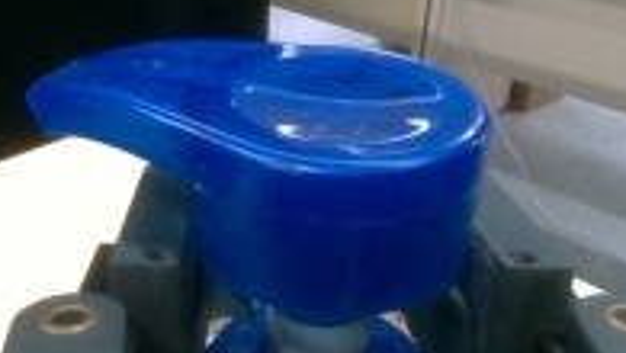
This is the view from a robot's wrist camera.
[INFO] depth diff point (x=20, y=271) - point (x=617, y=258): -3.7 ft.
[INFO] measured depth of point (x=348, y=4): 6.3 ft.
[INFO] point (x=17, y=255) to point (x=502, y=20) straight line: 4.5 ft.
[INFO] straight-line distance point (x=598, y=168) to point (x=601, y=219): 0.9 ft.
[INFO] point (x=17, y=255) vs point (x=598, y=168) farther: Point (x=598, y=168).
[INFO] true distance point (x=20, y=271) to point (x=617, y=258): 4.7 ft.
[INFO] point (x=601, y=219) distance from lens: 5.8 ft.
